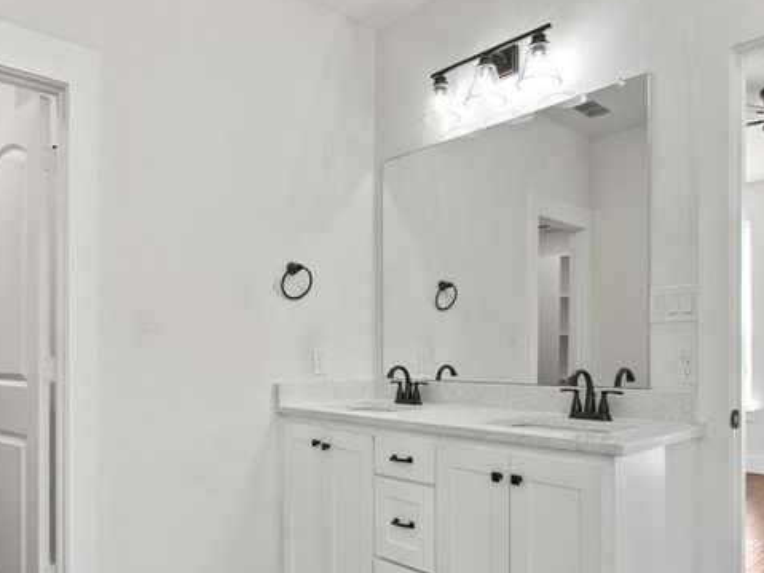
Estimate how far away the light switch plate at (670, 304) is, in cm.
213.5
